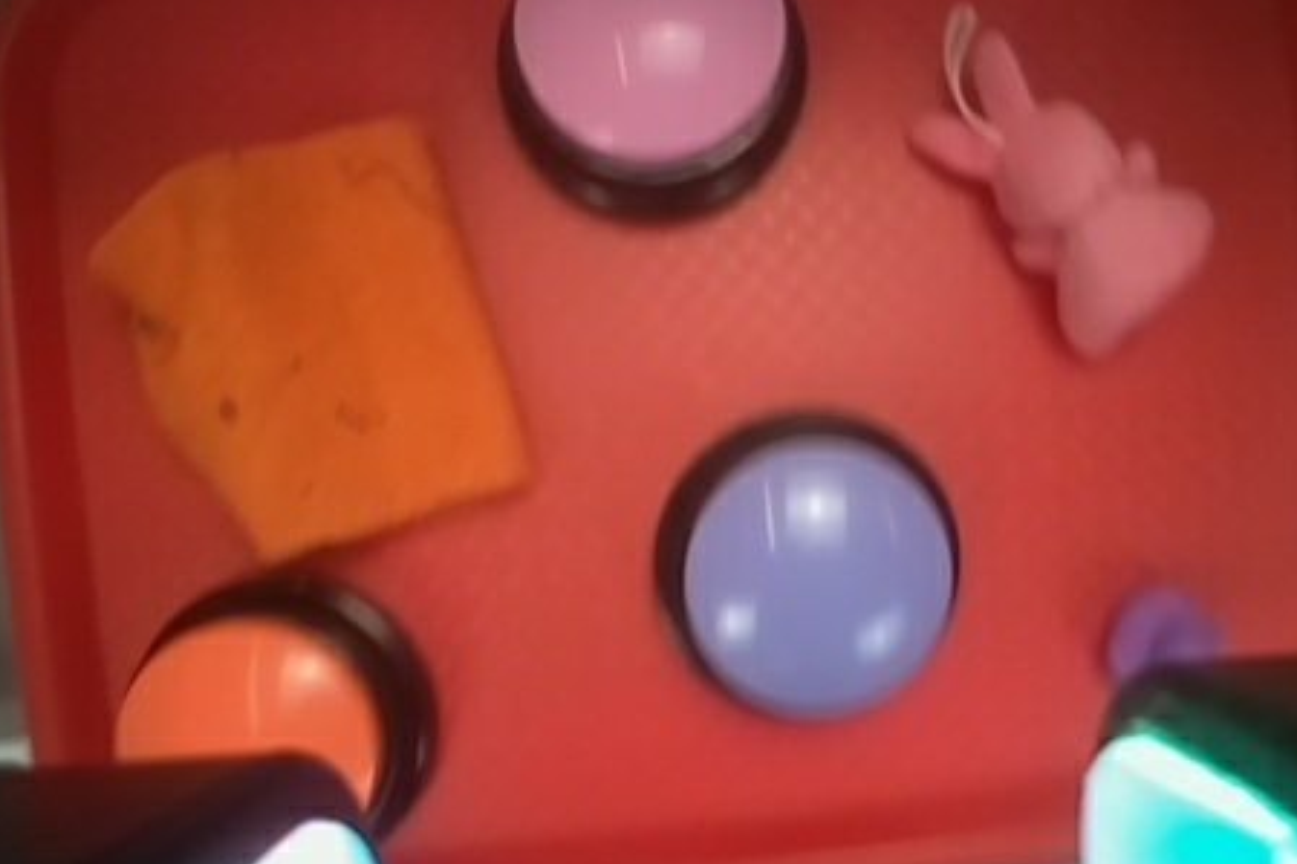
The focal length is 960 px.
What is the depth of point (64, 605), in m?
0.26
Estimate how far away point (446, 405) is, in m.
0.26
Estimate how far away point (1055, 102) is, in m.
0.28
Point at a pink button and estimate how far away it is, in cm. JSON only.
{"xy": [648, 33], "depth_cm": 24.0}
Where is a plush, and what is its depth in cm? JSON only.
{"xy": [1084, 206], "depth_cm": 25.2}
